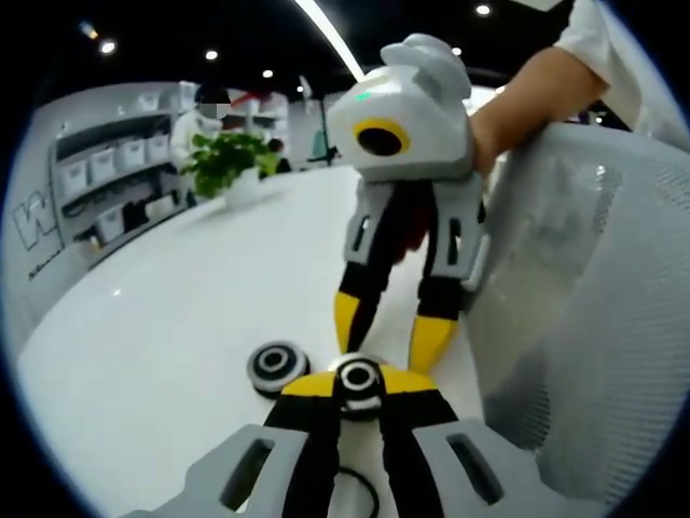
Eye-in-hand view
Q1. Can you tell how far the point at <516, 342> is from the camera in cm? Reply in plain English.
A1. The camera sees the point at <516, 342> at a depth of 13.6 cm.

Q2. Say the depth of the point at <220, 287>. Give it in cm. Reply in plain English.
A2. Seen from the camera, the point at <220, 287> lies at a depth of 25.7 cm.

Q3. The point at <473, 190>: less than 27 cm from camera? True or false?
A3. true

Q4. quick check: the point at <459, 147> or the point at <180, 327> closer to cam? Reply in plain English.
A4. Measured from the camera, the closer of the point at <459, 147> and the point at <180, 327> is the point at <459, 147>.

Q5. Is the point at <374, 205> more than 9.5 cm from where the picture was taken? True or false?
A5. true

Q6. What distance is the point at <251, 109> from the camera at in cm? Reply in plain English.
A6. The distance from the camera to the point at <251, 109> is 255.7 cm.

